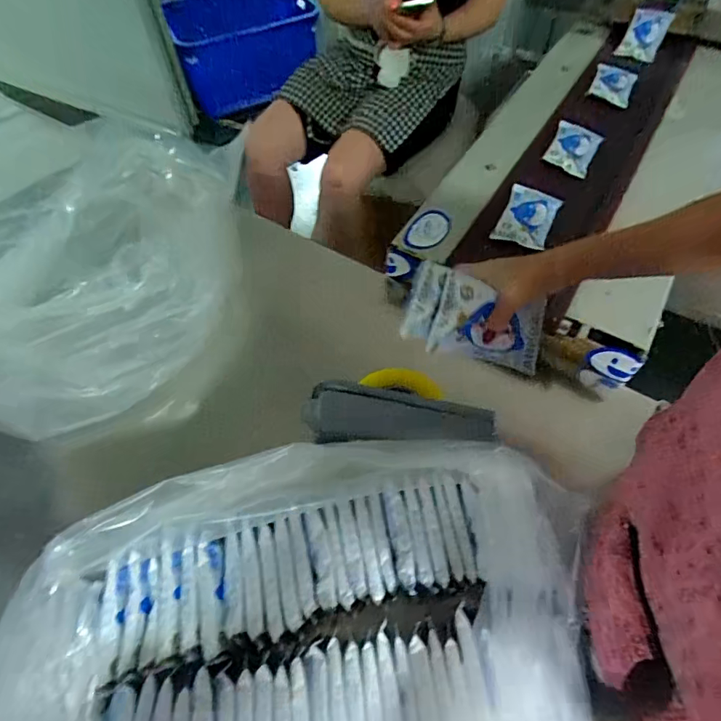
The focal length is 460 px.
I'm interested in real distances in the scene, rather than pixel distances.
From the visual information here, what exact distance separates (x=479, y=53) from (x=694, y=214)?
1.003m

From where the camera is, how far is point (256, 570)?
1.684 feet

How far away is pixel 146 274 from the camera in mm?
646

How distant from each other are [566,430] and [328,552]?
1.591 ft

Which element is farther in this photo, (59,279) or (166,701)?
(59,279)

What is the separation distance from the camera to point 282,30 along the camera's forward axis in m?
1.777

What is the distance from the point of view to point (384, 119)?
1102mm

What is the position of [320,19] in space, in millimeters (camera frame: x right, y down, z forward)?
(-151, -1287, 1772)

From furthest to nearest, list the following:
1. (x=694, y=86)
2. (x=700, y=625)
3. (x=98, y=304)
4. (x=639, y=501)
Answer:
(x=694, y=86), (x=98, y=304), (x=639, y=501), (x=700, y=625)

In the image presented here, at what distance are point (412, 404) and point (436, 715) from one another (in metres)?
0.328

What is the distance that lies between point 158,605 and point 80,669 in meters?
0.082

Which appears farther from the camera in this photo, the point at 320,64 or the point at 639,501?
the point at 320,64

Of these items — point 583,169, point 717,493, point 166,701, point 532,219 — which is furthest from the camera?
point 583,169

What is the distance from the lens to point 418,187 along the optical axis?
1.329 meters

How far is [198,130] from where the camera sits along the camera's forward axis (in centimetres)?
193.3

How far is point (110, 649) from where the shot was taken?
0.466m

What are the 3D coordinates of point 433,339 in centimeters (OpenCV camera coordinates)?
(7.5, -2.1, 47.2)

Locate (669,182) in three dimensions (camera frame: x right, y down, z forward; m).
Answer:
(0.769, -0.443, 1.153)

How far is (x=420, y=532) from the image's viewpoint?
1.712 feet

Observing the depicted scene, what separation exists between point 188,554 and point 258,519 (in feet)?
0.294

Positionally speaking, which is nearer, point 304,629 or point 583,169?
point 304,629

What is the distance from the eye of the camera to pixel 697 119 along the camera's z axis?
1091 mm

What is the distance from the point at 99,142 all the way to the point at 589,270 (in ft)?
2.686
